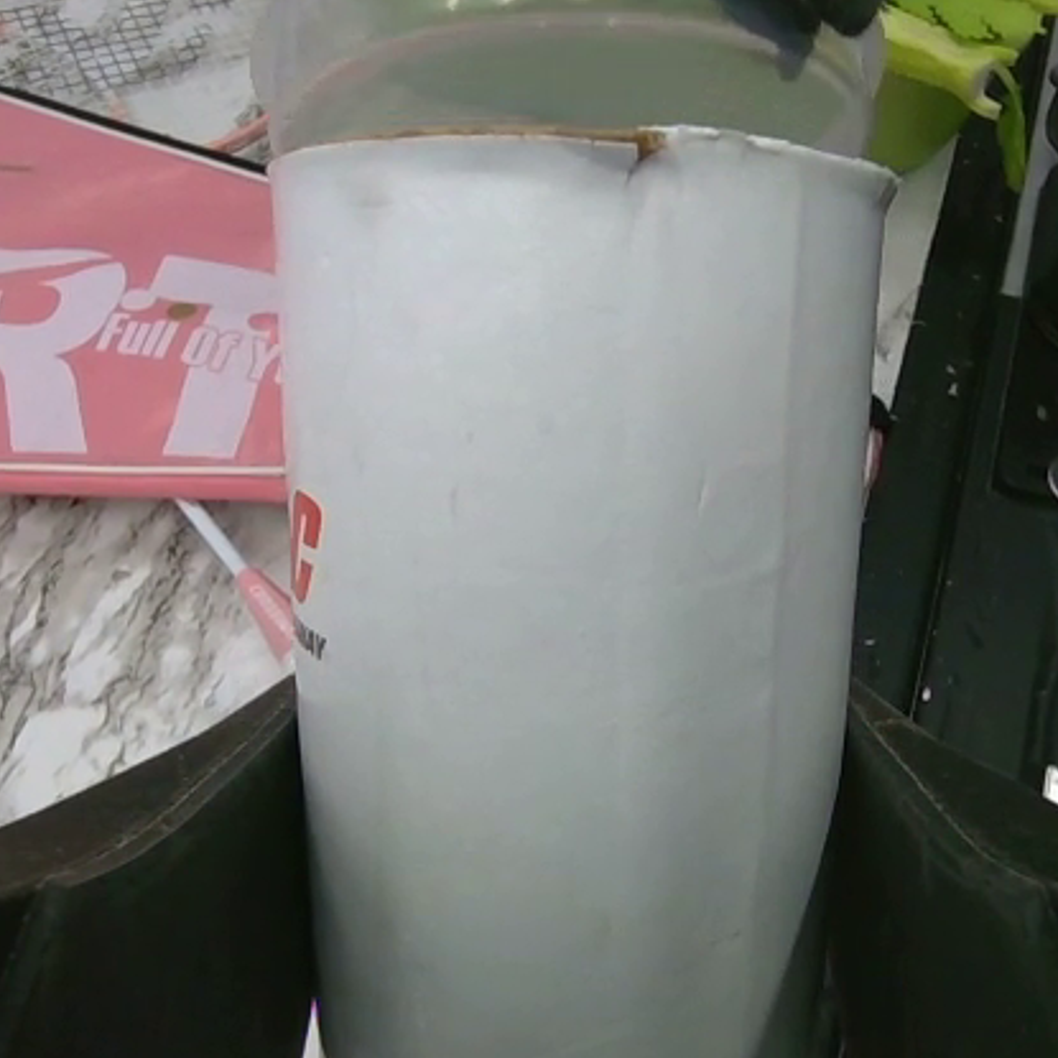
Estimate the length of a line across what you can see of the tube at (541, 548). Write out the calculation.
Actual span ~ 5.6 cm
Edge pixels: (294, 548), (857, 548)
Apparent span = 857 - 294 = 563 px
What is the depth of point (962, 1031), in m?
0.086
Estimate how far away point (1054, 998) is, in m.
0.069
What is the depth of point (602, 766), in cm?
8.8
